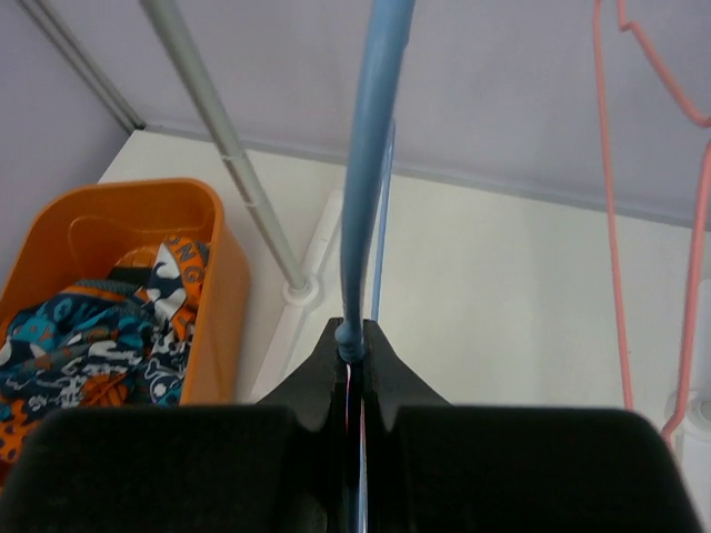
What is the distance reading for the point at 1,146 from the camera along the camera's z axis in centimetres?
69.3

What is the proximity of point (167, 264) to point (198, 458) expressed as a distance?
507 millimetres

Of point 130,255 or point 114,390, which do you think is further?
point 130,255

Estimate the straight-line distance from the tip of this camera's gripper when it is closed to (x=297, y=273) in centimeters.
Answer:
45.0

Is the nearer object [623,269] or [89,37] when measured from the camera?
[623,269]

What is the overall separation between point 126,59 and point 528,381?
82.3cm

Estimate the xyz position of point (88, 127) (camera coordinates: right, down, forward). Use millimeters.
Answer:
(-521, -277, 826)

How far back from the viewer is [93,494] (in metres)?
0.03

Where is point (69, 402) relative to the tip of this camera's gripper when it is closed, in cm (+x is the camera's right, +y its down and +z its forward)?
(-30.3, 11.8, 30.2)

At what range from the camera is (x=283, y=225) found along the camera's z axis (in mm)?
731

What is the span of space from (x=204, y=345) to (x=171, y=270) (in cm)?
9.4

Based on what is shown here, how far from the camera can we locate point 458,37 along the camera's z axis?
514 millimetres

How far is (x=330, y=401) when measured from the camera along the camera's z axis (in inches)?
3.13

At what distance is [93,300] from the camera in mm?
559

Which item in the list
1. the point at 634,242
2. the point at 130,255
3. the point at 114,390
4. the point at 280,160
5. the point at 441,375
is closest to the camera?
the point at 114,390

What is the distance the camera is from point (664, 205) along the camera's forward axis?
64.4 centimetres

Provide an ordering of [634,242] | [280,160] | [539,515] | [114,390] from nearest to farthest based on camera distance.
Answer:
[539,515] < [114,390] < [634,242] < [280,160]

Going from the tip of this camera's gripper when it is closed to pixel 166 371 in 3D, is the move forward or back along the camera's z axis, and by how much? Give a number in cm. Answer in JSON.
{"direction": "forward", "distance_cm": 34.5}

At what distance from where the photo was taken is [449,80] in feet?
1.88

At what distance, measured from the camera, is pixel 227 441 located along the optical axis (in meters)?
0.03

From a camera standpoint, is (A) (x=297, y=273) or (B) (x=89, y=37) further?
(B) (x=89, y=37)

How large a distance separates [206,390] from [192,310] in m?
0.09

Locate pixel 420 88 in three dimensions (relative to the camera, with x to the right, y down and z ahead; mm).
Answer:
(84, -253, 599)

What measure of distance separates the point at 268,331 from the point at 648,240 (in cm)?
57.7

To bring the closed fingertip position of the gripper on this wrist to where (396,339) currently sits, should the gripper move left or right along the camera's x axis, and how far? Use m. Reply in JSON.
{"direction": "right", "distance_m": 0.053}

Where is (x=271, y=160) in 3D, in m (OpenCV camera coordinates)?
(-0.163, -0.205, 0.803)

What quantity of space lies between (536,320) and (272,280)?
1.290 ft
